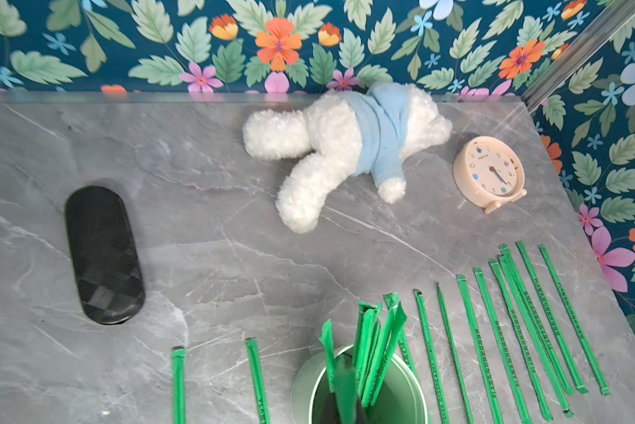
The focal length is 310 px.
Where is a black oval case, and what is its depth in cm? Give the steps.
Pixel: (98, 223)
Edges: (90, 185), (117, 323)
Apparent size = sqrt((117 - 90)**2 + (323 - 185)**2) = 141 px
True size ~ 16.6 cm
Depth = focal length * true size / apparent size = 310 * 16.6 / 141 = 36.5 cm
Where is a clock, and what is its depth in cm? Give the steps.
Pixel: (487, 168)
Edges: (471, 139), (503, 203)
Apparent size = sqrt((503 - 471)**2 + (203 - 139)**2) = 72 px
True size ~ 12.8 cm
Depth = focal length * true size / apparent size = 310 * 12.8 / 72 = 55.1 cm
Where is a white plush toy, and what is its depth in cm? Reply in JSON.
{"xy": [359, 132], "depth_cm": 42.1}
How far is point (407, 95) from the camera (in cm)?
44.9
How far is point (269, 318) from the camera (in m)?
0.403
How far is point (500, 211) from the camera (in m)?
0.569
